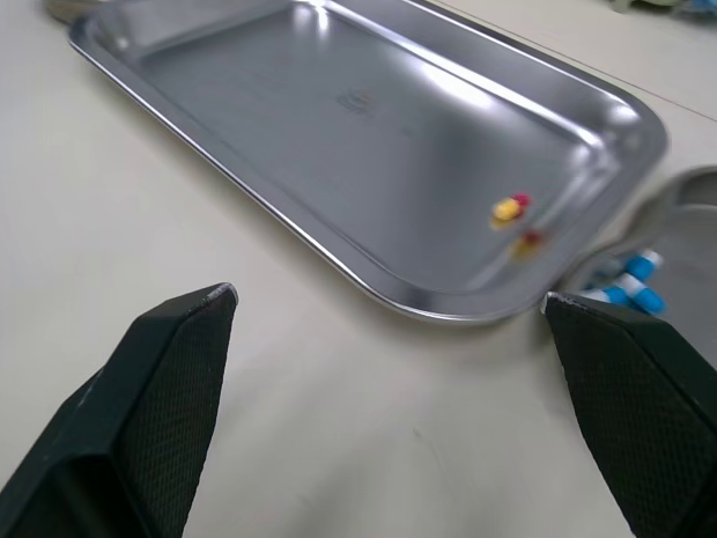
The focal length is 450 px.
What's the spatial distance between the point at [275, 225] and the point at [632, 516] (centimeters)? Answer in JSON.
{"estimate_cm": 16.9}
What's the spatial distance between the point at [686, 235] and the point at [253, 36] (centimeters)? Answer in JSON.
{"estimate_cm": 29.6}
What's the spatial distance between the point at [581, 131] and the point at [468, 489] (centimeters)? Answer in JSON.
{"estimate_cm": 21.6}
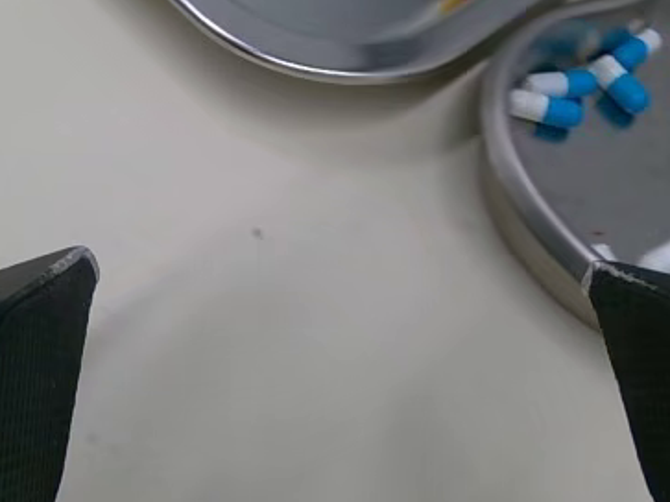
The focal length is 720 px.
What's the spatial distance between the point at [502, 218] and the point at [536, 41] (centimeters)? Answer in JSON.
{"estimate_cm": 4.9}
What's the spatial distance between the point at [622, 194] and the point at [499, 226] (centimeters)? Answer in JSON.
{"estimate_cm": 4.0}
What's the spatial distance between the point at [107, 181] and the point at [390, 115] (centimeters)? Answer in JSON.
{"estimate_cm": 7.7}
